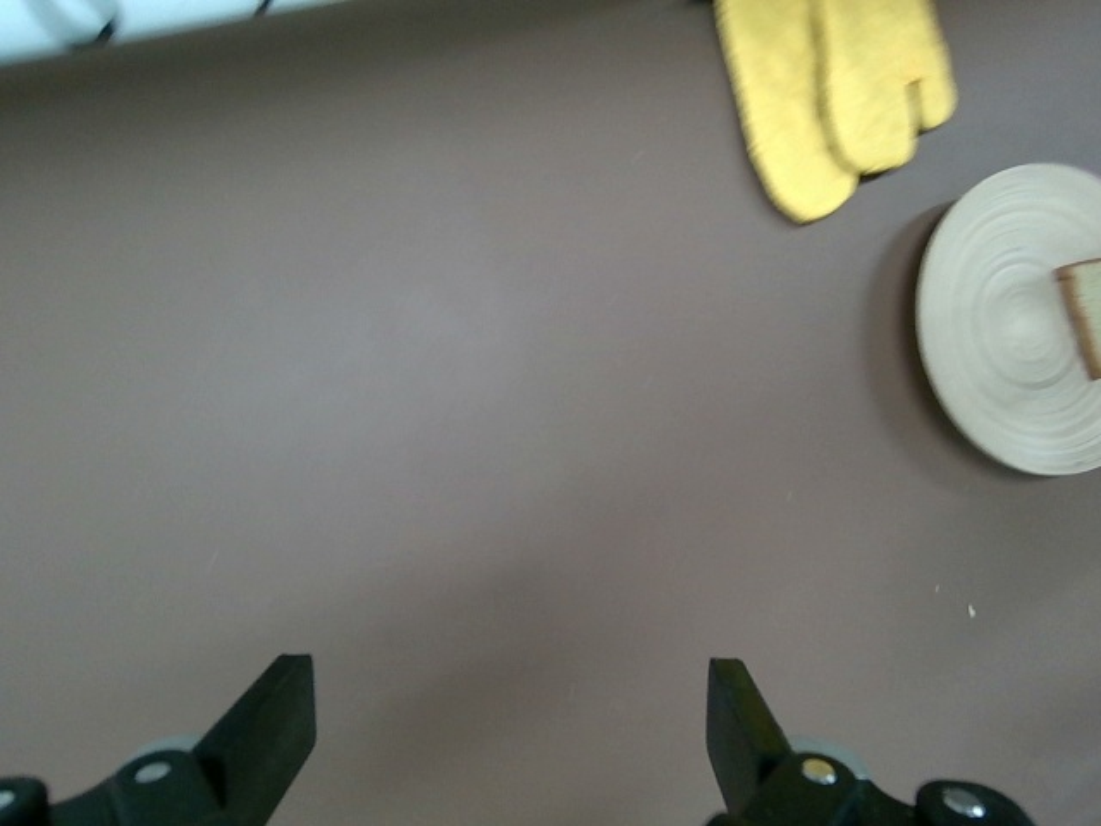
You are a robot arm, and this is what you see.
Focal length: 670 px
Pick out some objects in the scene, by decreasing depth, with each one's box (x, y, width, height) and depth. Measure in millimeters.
- white plate: [917, 163, 184, 312], 615 mm
- yellow glove: [815, 0, 141, 174], 599 mm
- yellow glove: [714, 0, 144, 222], 588 mm

